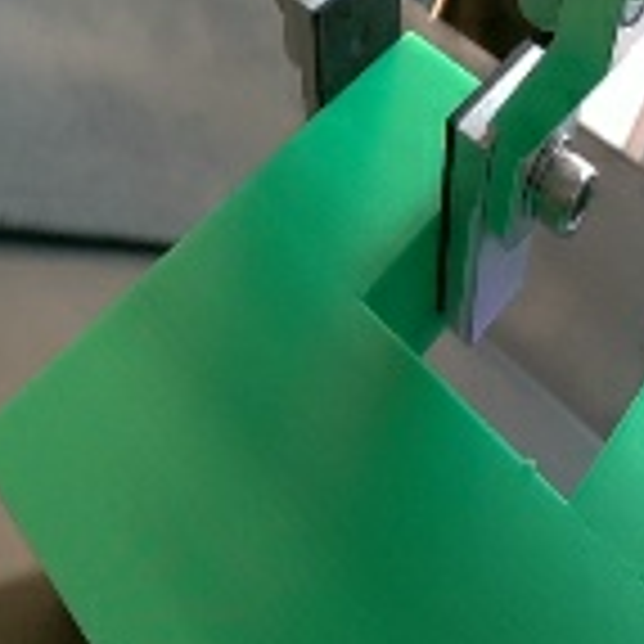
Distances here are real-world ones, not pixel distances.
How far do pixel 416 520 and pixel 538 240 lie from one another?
1.626 ft

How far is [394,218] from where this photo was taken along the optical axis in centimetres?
12.2

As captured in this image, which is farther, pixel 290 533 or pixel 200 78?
pixel 200 78

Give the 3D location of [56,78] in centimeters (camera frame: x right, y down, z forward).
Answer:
(-12.3, -8.5, 34.2)

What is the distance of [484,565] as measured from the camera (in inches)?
3.68

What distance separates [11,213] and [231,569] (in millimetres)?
250

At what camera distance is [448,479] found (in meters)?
0.099

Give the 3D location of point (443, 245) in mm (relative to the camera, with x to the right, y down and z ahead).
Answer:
(22, -10, 126)

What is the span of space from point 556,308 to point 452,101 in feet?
1.445

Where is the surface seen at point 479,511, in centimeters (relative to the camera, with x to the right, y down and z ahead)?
(2.2, 2.0, 9.7)

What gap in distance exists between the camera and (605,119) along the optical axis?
620mm

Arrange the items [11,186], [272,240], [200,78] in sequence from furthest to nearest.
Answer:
[200,78] > [11,186] > [272,240]

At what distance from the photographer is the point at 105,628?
96mm

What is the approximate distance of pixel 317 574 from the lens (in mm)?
95

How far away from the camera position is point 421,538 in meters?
0.096

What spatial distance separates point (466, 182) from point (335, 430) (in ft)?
0.124

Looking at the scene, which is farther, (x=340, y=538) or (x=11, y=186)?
(x=11, y=186)

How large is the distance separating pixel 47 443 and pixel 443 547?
0.200 feet

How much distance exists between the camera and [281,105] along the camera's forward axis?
1.609ft

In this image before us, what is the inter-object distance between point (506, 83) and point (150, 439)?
7.1cm

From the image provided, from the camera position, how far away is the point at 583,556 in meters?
0.092

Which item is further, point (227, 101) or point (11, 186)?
point (227, 101)

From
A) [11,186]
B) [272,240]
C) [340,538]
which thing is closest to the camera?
[340,538]
